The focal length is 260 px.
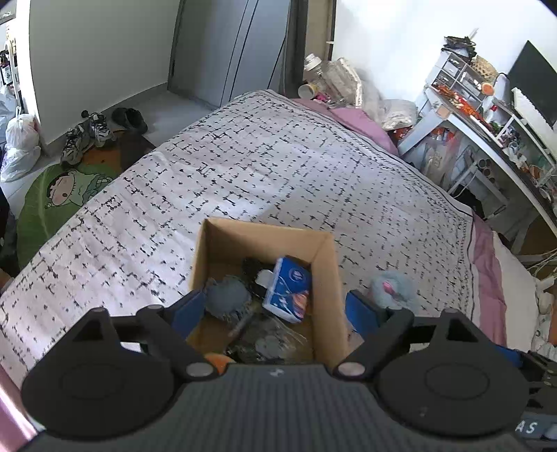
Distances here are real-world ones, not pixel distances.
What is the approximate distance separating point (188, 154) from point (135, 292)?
11.33 inches

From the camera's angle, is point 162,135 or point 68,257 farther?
point 162,135

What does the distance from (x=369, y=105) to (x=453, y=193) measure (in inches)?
24.83

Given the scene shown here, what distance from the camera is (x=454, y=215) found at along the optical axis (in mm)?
632

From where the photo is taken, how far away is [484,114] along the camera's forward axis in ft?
2.425

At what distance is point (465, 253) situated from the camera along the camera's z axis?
1.847 ft

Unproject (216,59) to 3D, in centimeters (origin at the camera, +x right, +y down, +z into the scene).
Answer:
(-34.3, -100.8, 124.2)

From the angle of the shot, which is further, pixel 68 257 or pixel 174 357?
pixel 68 257

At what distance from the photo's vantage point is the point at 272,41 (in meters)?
1.064

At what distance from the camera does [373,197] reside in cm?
55.8

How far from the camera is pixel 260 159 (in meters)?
0.530

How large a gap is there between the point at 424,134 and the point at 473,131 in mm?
187

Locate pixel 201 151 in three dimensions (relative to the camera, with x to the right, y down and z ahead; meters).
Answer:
(-0.150, -0.163, 0.492)

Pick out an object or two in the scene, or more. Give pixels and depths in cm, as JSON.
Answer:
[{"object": "bedspread", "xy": [278, 167], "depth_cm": 53.2}]

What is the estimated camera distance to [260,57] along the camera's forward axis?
115.1 cm

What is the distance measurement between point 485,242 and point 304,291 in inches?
26.43

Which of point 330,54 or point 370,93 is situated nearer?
point 370,93

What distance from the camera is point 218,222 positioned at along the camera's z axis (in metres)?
0.299
